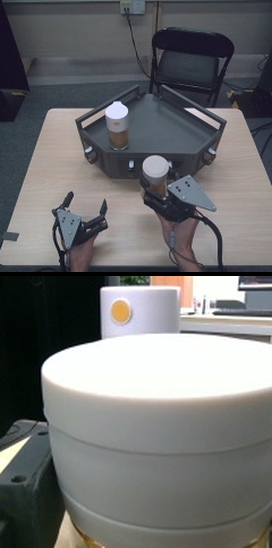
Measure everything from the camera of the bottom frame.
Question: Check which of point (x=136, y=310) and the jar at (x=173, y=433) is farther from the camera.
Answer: point (x=136, y=310)

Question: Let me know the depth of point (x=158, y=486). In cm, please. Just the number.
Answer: 6.1

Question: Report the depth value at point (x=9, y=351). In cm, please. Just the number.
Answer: 168.7

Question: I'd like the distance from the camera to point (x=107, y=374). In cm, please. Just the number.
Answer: 6.7

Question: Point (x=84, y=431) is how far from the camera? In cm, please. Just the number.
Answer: 6.3

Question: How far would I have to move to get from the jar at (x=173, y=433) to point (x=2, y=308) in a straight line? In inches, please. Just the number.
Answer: 67.8

